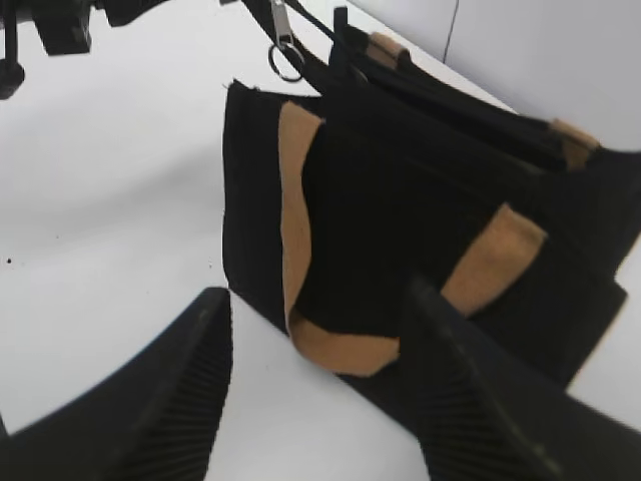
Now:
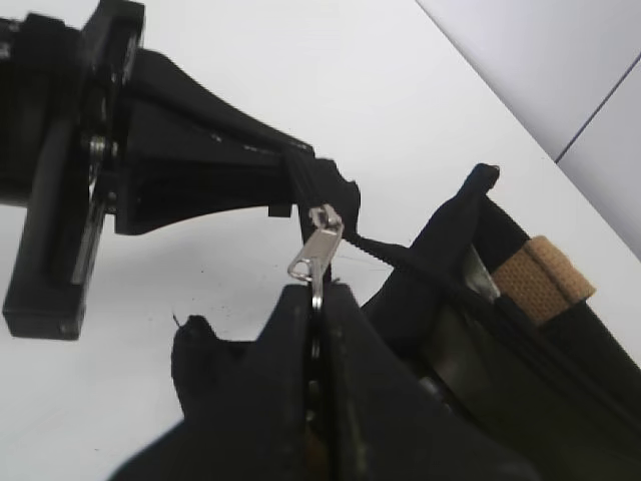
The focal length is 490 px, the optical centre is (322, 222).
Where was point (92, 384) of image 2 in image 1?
[135, 273]
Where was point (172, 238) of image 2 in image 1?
[167, 175]
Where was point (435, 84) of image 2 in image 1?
hidden
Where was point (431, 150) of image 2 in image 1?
hidden
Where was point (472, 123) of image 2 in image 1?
hidden
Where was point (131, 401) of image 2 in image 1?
[166, 276]
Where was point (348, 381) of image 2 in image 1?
on the gripper
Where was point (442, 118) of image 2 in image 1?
hidden
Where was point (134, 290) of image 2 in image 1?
[148, 212]
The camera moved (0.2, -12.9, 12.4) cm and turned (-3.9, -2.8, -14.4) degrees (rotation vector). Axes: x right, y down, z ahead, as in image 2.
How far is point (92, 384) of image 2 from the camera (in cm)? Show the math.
In image 1: (135, 273)
Lens distortion: small
Without the rotation = (135, 273) rotated by (3.9, 2.8, 14.4) degrees = (159, 195)
Shift in y = 195 − 384 = -189 px
Pixels from centre = 195 − 222 = -27 px
Depth = (focal length × move down − pixels from centre × move ahead) ÷ shift = (490 × (-12.9) − (-27) × 12.4) ÷ (-189) = (-6321 − (-334.8)) ÷ (-189) = -5986.2 ÷ (-189) = 31.7 cm
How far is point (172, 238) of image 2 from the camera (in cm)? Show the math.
In image 1: (167, 175)
Lens distortion: small
Without the rotation = (167, 175) rotated by (3.9, 2.8, 14.4) degrees = (212, 108)
Shift in y = 108 − 238 = -130 px
Pixels from centre = 108 − 222 = -114 px
Depth = (focal length × move down − pixels from centre × move ahead) ÷ shift = (490 × (-12.9) − (-114) × 12.4) ÷ (-130) = (-6321 − (-1413.6)) ÷ (-130) = -4907.4 ÷ (-130) = 37.7 cm
